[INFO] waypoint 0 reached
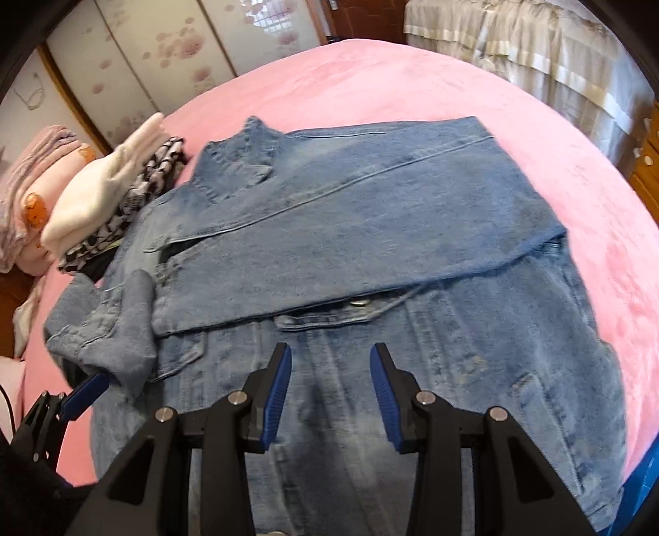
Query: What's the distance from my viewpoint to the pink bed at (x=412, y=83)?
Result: 34.3 centimetres
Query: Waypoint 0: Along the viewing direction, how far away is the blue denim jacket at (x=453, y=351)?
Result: 14.1 centimetres
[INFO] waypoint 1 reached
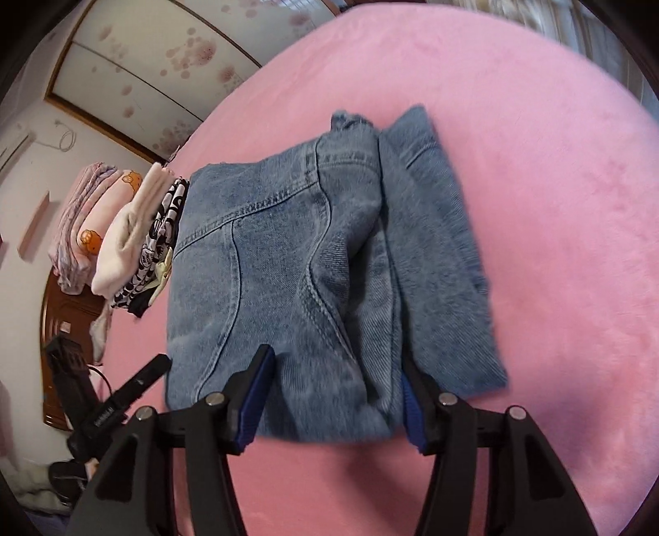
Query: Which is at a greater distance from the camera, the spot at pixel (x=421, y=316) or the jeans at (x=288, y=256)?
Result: the jeans at (x=288, y=256)
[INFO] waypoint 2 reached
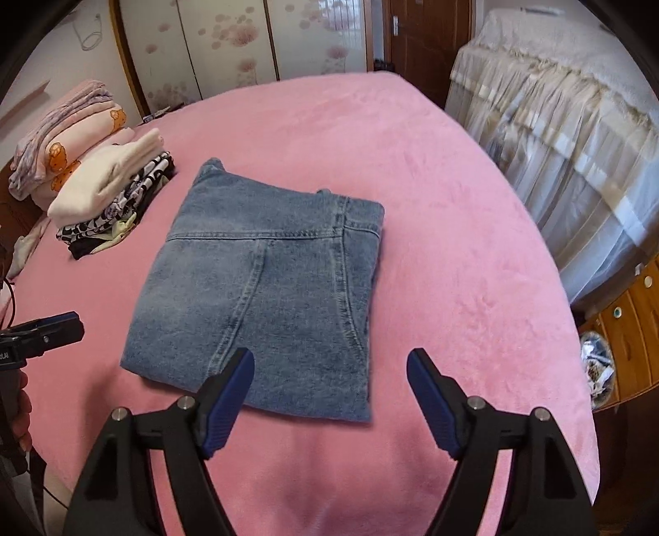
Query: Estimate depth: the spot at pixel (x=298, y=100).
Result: 71.3 centimetres
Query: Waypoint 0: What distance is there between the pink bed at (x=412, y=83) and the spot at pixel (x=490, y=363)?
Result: 48.2 centimetres
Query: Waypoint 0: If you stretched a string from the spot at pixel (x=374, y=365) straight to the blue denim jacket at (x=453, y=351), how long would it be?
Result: 6.6 centimetres
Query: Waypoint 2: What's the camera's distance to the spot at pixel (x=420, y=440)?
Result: 17.6 centimetres
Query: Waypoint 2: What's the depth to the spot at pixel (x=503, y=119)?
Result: 71.7 centimetres
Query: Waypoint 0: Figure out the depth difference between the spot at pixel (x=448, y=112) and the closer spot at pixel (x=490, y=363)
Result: 13.7 centimetres
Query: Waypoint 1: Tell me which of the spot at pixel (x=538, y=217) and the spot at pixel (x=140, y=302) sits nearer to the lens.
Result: the spot at pixel (x=538, y=217)
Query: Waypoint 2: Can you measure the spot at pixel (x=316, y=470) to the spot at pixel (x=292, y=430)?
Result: 4.3 centimetres
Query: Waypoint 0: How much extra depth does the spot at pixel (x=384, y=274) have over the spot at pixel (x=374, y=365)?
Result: 6.9 centimetres
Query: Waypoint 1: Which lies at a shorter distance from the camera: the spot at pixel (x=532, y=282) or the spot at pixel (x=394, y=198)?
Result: the spot at pixel (x=532, y=282)
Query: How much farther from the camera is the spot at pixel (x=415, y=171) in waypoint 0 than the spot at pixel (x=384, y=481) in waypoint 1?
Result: 11.4 centimetres
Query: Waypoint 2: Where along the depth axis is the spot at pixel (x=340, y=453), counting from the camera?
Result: 17.8 centimetres
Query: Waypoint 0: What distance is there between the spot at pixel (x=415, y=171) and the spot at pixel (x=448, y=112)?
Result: 16.2 centimetres
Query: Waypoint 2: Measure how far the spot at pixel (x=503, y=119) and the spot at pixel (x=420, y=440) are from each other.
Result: 120.3 centimetres
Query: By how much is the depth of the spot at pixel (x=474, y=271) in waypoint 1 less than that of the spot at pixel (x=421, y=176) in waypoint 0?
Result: 10.2 centimetres
